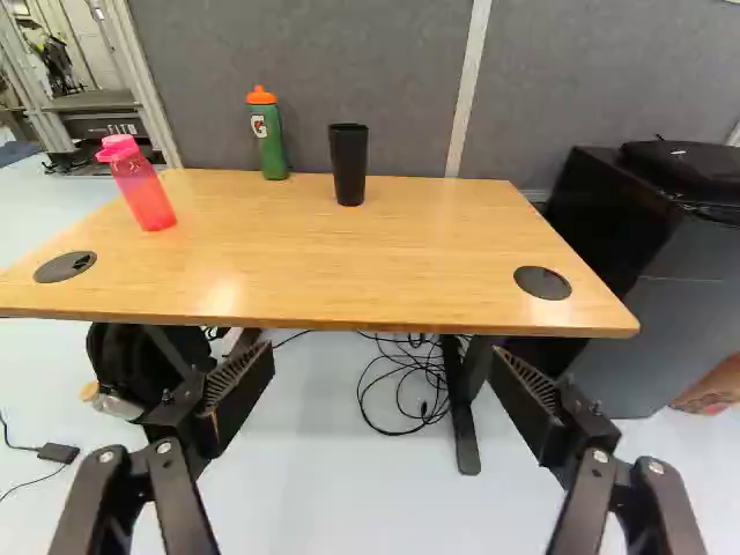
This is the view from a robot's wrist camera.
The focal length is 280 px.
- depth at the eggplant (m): Can't see any eggplant.
- green bottle position in the image: 268,137
- tabletop pixel: 393,260
- black cup position in the image: 348,162
- pink bottle in frame: Yes.
